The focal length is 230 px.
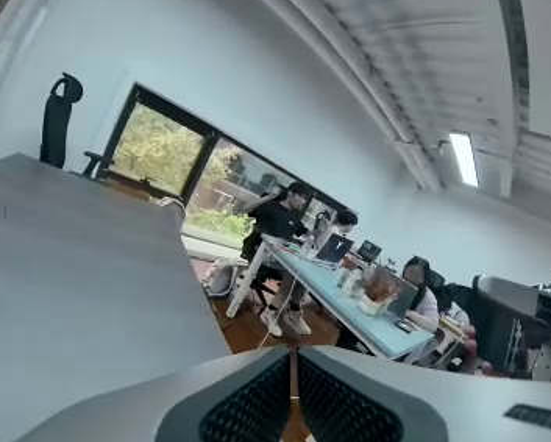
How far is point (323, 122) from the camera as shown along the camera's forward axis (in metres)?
2.890

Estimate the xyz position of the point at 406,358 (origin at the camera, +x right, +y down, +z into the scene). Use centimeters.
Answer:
(90.1, 96.6, 135.7)

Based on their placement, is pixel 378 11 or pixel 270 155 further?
pixel 270 155

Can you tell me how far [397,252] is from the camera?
152.26 inches

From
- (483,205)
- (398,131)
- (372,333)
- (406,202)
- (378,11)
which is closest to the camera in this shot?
(372,333)

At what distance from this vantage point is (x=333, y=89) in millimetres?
2737

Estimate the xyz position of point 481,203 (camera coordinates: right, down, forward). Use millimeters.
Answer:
(3432, -306, 3122)

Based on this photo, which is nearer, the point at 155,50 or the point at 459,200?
the point at 155,50

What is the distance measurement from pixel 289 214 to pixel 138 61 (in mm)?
1908

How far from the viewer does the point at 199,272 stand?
90.20 inches

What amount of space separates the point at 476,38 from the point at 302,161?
2.292 meters

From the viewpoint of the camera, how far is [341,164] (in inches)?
132.04

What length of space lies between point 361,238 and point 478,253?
2.089 metres

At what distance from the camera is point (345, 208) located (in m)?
3.919

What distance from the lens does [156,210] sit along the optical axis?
1.110 meters

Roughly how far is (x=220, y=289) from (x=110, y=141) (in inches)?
66.93

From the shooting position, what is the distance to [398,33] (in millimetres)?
1771

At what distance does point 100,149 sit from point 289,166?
6.745 ft

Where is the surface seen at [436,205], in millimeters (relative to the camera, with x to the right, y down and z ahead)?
(2856, -292, 3660)

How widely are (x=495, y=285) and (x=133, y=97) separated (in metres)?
2.579

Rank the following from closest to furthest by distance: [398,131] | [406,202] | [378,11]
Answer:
[378,11]
[398,131]
[406,202]

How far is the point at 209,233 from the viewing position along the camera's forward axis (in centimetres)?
287.9

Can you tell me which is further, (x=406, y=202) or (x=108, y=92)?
(x=406, y=202)
